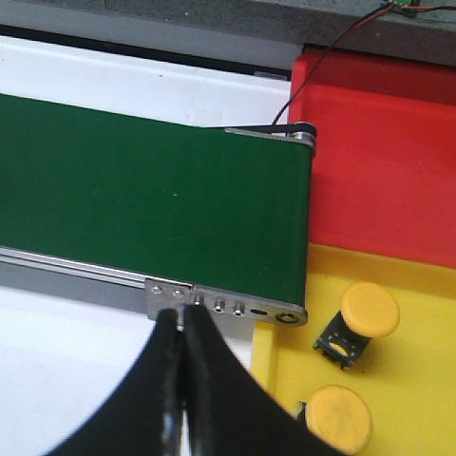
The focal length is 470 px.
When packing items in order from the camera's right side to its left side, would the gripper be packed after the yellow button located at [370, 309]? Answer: yes
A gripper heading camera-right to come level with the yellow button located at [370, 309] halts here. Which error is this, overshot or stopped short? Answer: stopped short
